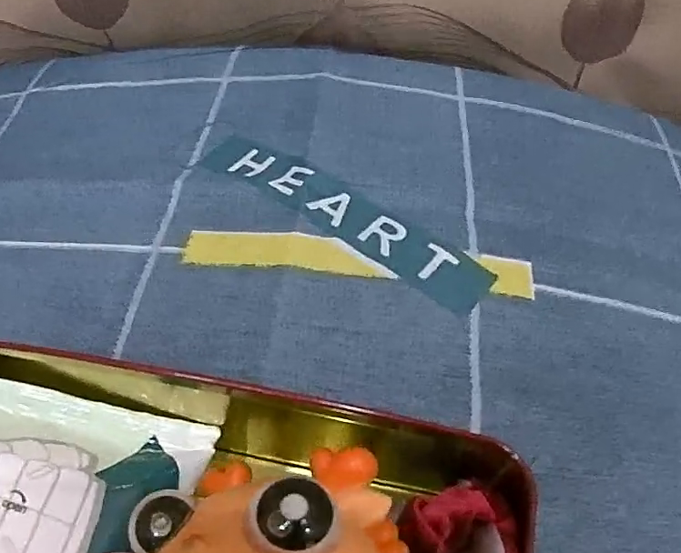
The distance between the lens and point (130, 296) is 7.9 in.
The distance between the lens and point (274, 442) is 5.6 in.
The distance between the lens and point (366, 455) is 4.6 in.
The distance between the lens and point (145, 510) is 4.0 in.
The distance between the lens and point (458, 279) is 8.3 in.
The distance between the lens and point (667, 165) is 10.8 in.
